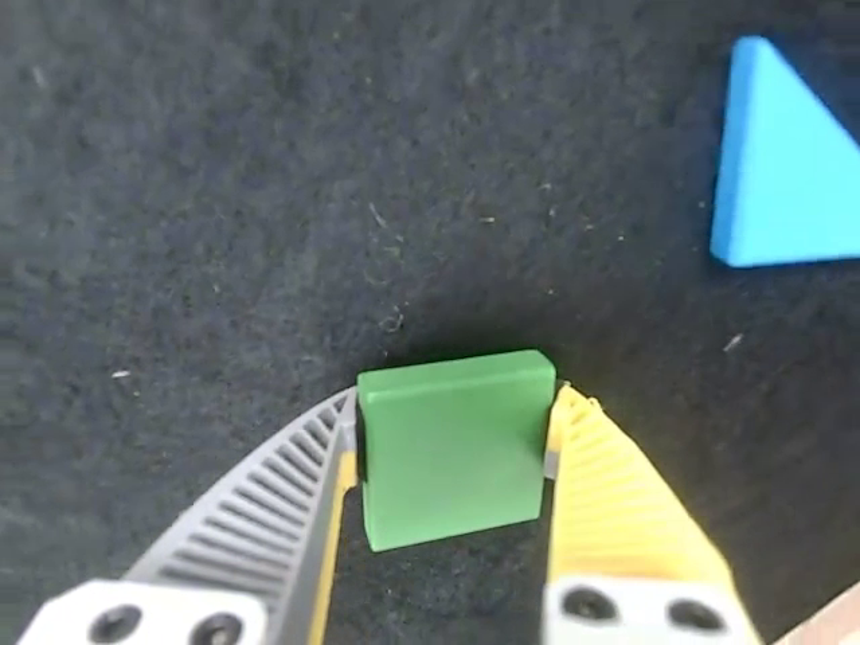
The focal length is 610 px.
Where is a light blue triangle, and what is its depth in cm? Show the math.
Position in the image: (786, 161)
Opposite edges: (784, 58), (784, 264)
Size in pixels = 264 - 58 = 206 px
True size: about 3.2 cm
Depth = focal length * true size / size in pixels = 610 * 3.2 / 206 = 9.5 cm
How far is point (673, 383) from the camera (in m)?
0.118
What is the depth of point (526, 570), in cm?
13.5
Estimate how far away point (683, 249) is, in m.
0.107
